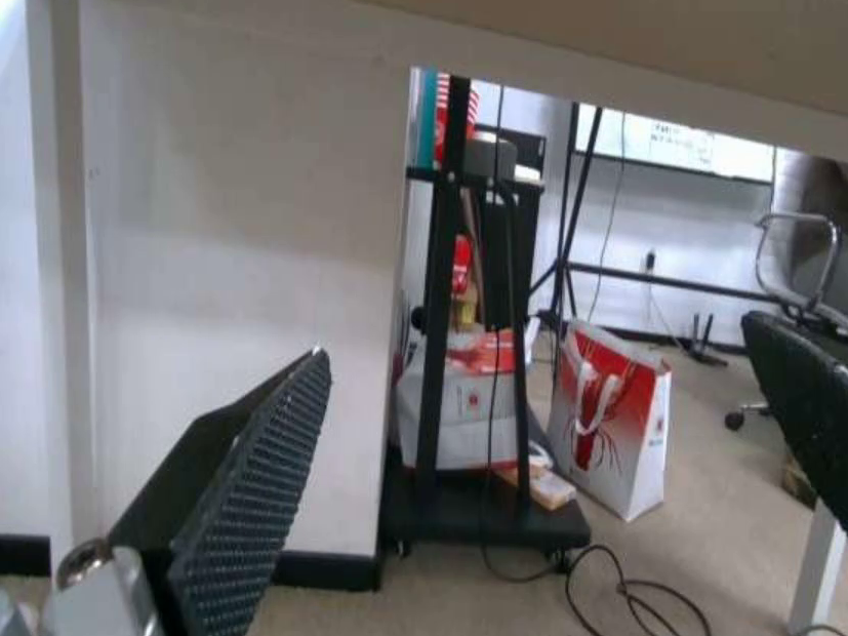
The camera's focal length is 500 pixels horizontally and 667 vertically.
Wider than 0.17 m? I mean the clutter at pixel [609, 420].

yes

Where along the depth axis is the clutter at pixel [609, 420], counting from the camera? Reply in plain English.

It's roughly 1.23 m from the lens.

